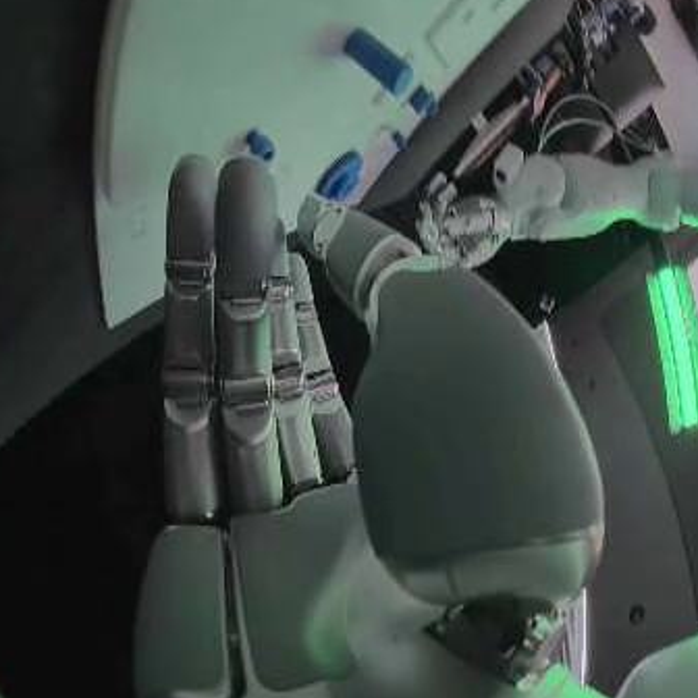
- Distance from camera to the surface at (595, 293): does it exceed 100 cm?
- yep
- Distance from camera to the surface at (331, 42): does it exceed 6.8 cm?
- yep
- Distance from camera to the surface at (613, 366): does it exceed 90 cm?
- yep
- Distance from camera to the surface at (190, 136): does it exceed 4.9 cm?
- yep
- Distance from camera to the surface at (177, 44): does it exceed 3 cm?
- yep
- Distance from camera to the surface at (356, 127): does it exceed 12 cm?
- yep
